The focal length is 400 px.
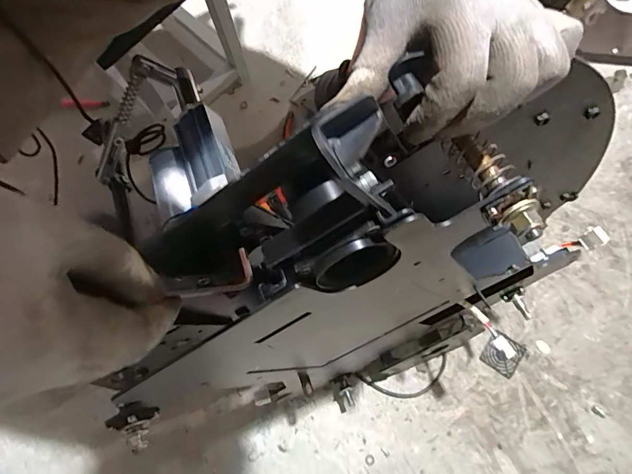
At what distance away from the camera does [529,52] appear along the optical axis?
190 millimetres

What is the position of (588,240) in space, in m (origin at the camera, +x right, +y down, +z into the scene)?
(0.321, 0.005, 0.471)

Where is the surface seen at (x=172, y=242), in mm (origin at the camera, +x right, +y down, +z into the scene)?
(-98, 4, 274)

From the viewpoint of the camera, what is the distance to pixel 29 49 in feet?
1.24

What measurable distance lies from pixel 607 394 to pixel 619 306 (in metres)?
0.15

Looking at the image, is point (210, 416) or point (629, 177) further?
point (629, 177)

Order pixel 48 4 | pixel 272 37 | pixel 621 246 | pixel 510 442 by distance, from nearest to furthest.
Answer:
pixel 48 4 < pixel 510 442 < pixel 621 246 < pixel 272 37

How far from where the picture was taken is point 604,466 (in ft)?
2.12

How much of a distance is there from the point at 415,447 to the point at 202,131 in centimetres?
60.4

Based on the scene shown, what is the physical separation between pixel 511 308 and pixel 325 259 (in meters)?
0.59

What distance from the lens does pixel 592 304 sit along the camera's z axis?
70.6cm

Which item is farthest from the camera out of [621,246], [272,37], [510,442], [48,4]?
[272,37]

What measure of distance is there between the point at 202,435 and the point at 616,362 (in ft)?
2.33

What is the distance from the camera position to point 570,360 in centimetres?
68.0

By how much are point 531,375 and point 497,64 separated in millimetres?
644

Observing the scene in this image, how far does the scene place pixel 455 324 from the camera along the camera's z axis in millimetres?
699

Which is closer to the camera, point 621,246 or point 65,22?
point 65,22

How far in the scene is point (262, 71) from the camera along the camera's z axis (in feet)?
2.66

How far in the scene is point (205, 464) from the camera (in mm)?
660

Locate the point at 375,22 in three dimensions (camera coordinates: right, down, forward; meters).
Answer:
(0.033, -0.121, 0.225)

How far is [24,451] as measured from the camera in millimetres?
661

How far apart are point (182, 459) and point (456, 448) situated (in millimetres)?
450
